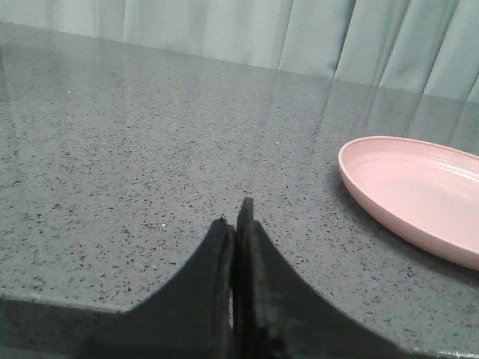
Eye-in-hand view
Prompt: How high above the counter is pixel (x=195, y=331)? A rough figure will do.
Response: Its height is 4 inches.

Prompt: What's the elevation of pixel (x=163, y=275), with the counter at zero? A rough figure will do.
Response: Its height is 0 inches.

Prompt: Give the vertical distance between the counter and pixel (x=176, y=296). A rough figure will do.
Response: It's 4 inches up.

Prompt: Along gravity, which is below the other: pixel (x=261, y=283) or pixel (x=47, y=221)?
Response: Pixel (x=47, y=221) is lower.

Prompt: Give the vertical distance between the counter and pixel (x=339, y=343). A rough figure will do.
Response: It's 4 inches up.

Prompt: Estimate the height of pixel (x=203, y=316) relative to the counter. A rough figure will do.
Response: It's 4 inches up.

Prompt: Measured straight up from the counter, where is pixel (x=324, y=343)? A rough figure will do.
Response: Its height is 4 inches.

